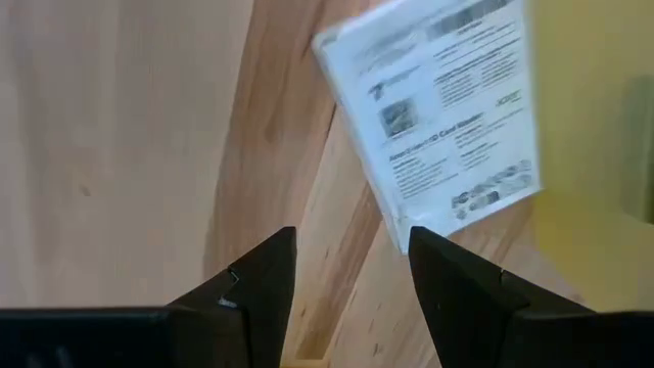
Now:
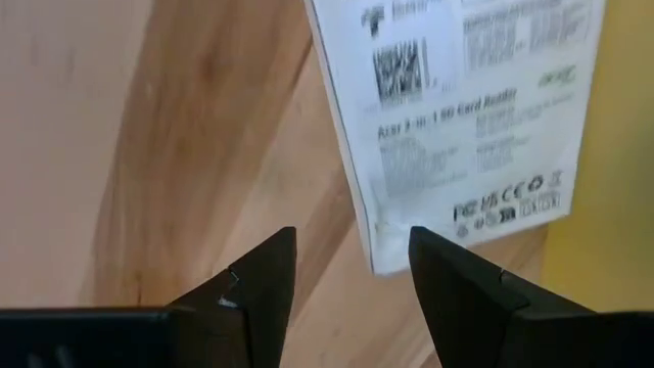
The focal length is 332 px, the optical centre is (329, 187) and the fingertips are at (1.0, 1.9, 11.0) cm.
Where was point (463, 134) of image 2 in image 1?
[448, 148]
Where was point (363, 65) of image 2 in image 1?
[374, 119]
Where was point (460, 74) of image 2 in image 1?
[438, 111]
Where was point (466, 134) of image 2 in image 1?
[451, 148]
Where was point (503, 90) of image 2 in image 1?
[471, 115]
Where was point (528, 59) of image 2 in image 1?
[484, 93]
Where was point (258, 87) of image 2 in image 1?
[303, 140]
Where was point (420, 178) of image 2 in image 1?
[424, 182]
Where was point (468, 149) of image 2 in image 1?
[454, 157]
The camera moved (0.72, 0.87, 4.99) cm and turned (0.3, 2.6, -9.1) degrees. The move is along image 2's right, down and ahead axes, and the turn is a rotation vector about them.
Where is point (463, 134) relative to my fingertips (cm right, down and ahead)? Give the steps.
In image 1: (448, 148)
Lens distortion: small
Without the rotation = (448, 148) rotated by (-0.3, -2.6, 9.1) degrees = (436, 168)
Parallax in y = 168 - 134 = 34 px
Pixels from centre = 168 - 187 = -19 px
Depth = (focal length * move down - pixels from centre * move ahead) / parallax = (332 * 0.87 - (-19) * 4.99) / 34 = (288.84 - (-94.81)) / 34 = 383.65 / 34 = 11.3 cm
Right of the camera = (x - centre x) * depth / focal length = (463 - 329) * 11.3 / 332 = 4.6 cm
Down from the camera = (y - centre y) * depth / focal length = (134 - 187) * 11.3 / 332 = -1.8 cm
From the fingertips = (right, down, depth) - fingertips = (4.6, -1.8, 11.3) - (1.0, 1.9, 11.0) = (3.6, -3.7, 0.3) cm
Between the fingers? no
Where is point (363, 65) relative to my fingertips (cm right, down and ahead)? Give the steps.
In image 1: (374, 119)
Lens distortion: small
Without the rotation = (374, 119) rotated by (-0.3, -2.6, 9.1) degrees = (369, 128)
Parallax in y = 128 - 65 = 63 px
Pixels from centre = 128 - 187 = -59 px
Depth = (focal length * move down - pixels from centre * move ahead) / parallax = (332 * 0.87 - (-59) * 4.99) / 63 = (288.84 - (-294.41)) / 63 = 583.25 / 63 = 9.3 cm
Right of the camera = (x - centre x) * depth / focal length = (363 - 329) * 9.3 / 332 = 1.0 cm
Down from the camera = (y - centre y) * depth / focal length = (65 - 187) * 9.3 / 332 = -3.4 cm
From the fingertips = (right, down, depth) - fingertips = (1.0, -3.4, 9.3) - (1.0, 1.9, 11.0) = (0.0, -5.3, -1.7) cm
Between the fingers? no
